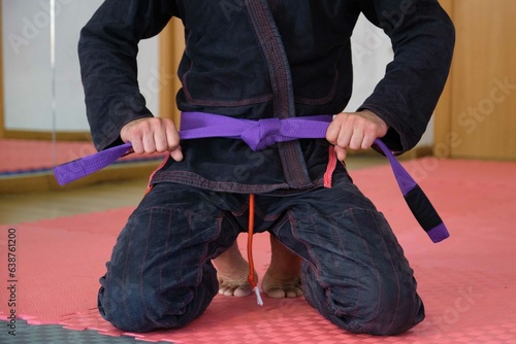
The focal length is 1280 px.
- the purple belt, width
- 0.05 m
